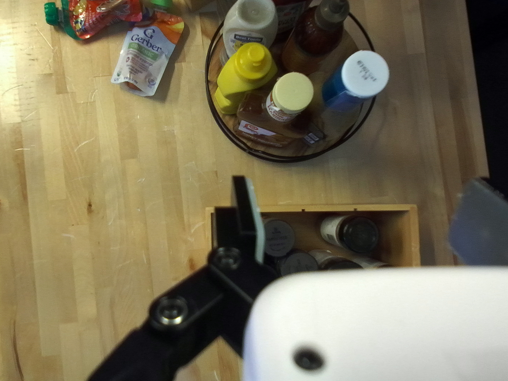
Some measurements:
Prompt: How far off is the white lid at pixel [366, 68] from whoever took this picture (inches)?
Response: Roughly 12.6 in

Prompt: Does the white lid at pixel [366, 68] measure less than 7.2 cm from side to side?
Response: Yes

